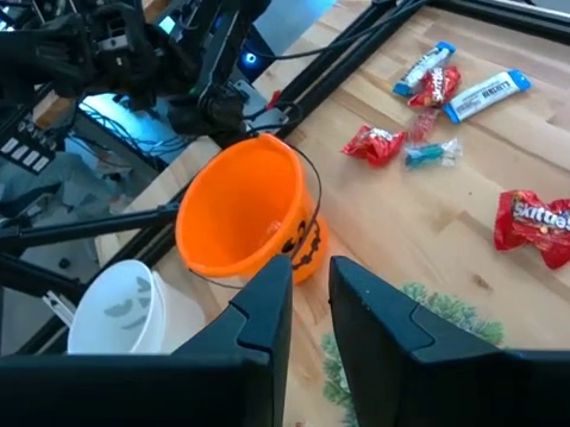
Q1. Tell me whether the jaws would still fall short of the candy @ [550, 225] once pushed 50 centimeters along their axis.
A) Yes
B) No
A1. B

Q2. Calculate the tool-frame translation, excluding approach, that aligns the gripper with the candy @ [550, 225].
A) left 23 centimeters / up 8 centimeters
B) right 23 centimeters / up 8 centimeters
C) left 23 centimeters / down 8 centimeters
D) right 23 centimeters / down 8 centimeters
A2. D

